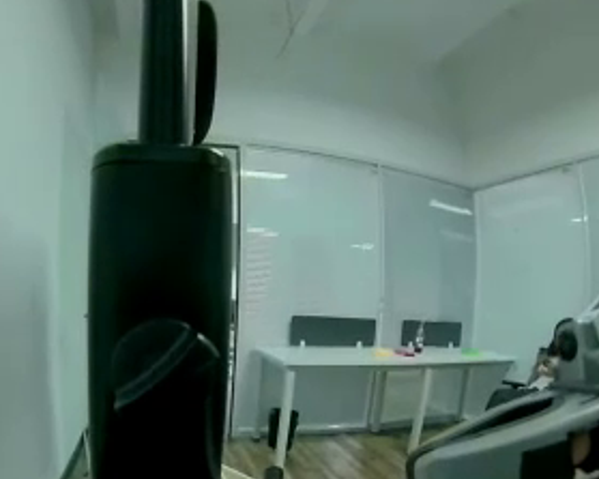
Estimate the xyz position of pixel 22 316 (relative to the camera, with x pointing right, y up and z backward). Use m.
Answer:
(-1.001, -0.234, -0.879)

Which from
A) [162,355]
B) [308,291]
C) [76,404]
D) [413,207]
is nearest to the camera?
[162,355]

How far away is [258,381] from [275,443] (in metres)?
0.53

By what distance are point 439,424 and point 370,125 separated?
299.9 cm

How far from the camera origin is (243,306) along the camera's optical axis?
2564 millimetres

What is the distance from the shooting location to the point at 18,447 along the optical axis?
2.285 ft

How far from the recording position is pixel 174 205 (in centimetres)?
8.1

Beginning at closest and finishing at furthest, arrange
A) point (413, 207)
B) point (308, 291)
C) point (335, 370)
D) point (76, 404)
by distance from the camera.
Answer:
point (76, 404) → point (335, 370) → point (308, 291) → point (413, 207)

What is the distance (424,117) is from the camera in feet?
12.46

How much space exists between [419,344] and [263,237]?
164.5 cm

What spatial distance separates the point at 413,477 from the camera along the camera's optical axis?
14.7 centimetres

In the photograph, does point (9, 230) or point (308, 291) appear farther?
point (308, 291)

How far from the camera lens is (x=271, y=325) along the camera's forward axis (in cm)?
263.3

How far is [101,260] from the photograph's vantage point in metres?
0.07

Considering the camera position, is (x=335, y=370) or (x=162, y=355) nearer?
(x=162, y=355)

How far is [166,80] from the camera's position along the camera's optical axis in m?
0.09

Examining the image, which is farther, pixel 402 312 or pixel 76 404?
pixel 402 312

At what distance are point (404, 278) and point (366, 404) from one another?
3.984 ft

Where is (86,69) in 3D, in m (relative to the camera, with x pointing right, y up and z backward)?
(-1.311, 1.297, -1.946)

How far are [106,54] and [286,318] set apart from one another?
2762mm

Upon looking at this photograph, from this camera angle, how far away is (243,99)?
9.654ft

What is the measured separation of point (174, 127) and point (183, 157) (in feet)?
0.04

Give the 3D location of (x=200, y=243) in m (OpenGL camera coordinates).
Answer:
(-0.025, 0.000, -0.082)
